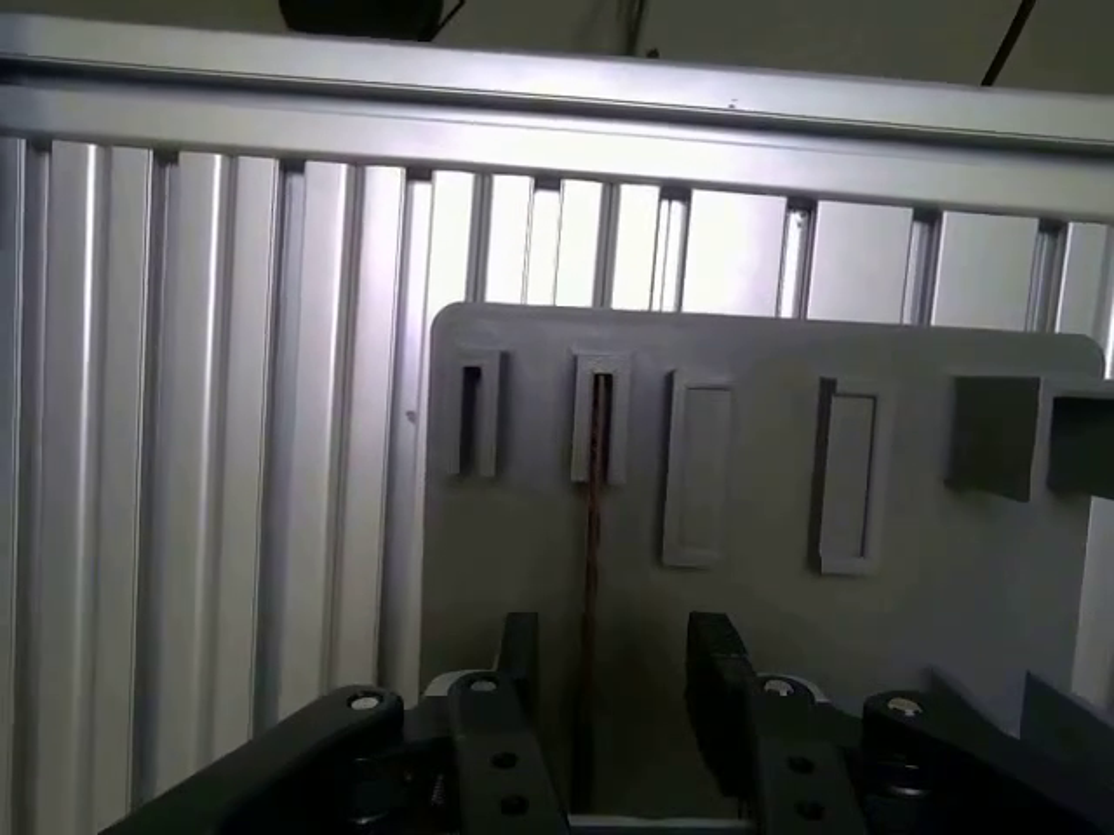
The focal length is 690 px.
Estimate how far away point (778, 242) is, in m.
0.21
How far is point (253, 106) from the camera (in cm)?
21.3
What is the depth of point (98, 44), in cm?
20.8
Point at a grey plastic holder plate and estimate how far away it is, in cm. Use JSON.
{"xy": [778, 496], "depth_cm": 21.0}
